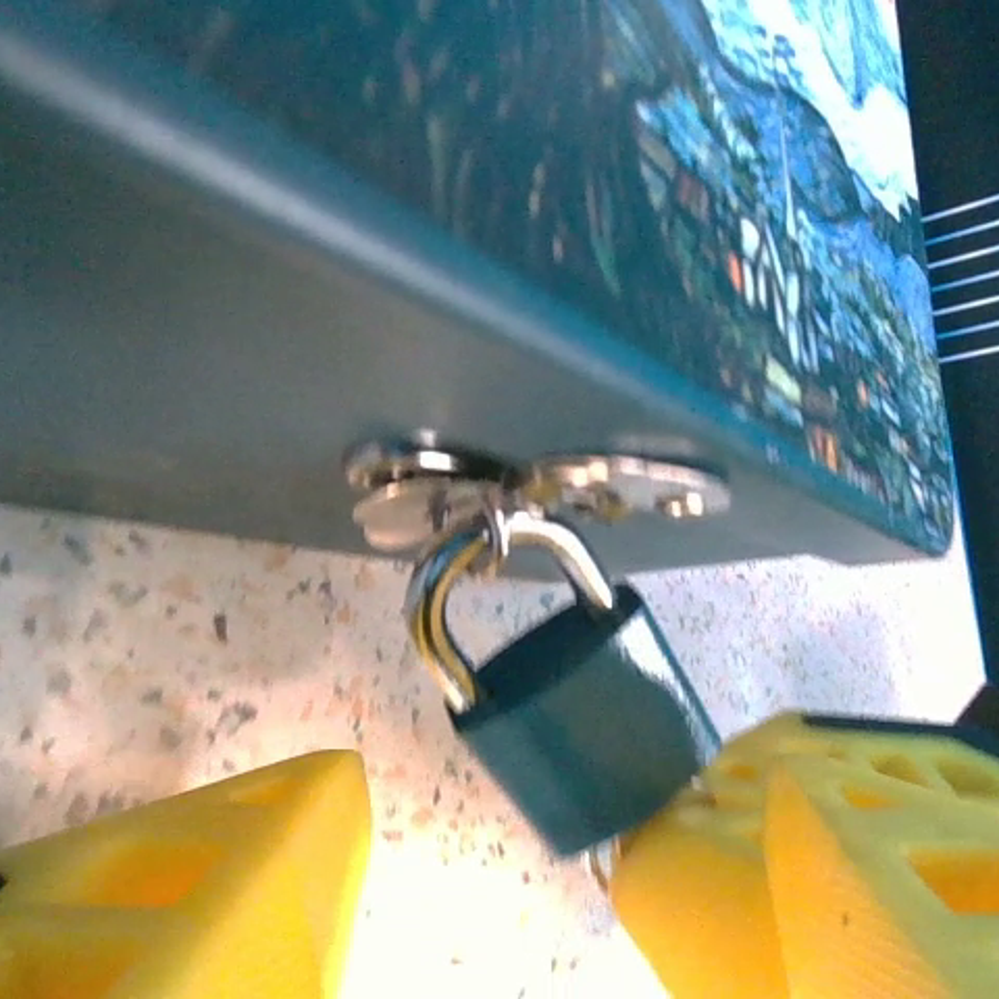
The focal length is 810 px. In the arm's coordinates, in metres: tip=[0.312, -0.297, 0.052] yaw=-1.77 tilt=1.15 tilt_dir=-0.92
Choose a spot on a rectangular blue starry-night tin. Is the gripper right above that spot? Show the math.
Rectangular blue starry-night tin: pixel (306, 313)
Going straight down, the gripper lands at: (564, 796)
Gap right in the picture ≈ -0.055 m
Gap up in the picture ≈ 0.030 m
Picture right, in the arm's axes = (cos(yaw), sin(yaw)) = (cos(-1.77), sin(-1.77)) = (-0.198, -0.980)
Picture up, in the arm's axes = (-sin(yaw), cos(yaw)) = (0.980, -0.198)
Move = gap right · picture right + gap up · picture up = -0.055 · (-0.198, -0.980) + 0.030 · (0.980, -0.198) = (0.040, 0.048) m
Target = tip + move = (0.312, -0.297) + (0.040, 0.048) = (0.352, -0.249) m
Distance to move = √(0.040² + 0.048²) = 0.062 m
Lined up (within 0.02 m)? 0.062 ≥ 0.02, so no
